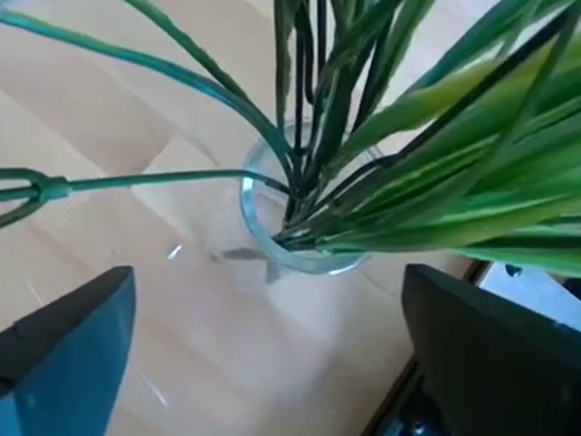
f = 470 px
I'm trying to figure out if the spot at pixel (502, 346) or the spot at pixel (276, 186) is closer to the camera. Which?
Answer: The spot at pixel (502, 346).
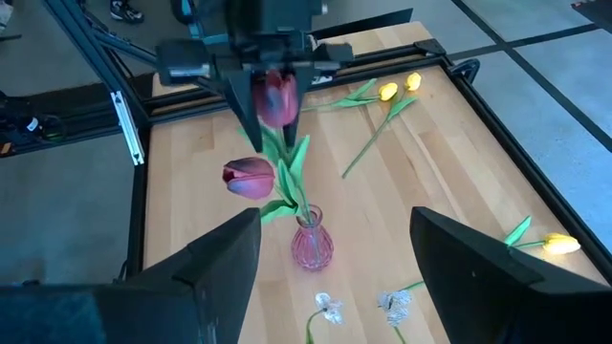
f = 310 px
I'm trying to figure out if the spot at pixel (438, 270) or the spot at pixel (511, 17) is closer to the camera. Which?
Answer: The spot at pixel (438, 270).
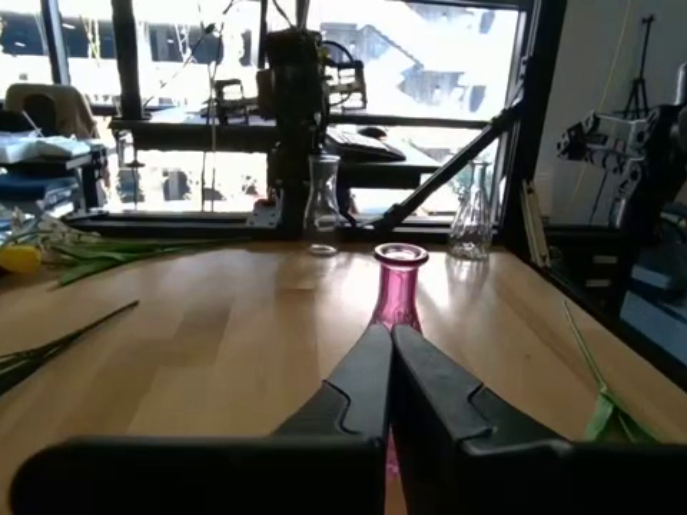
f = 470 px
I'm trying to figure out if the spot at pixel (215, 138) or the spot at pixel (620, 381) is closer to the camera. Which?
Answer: The spot at pixel (620, 381).
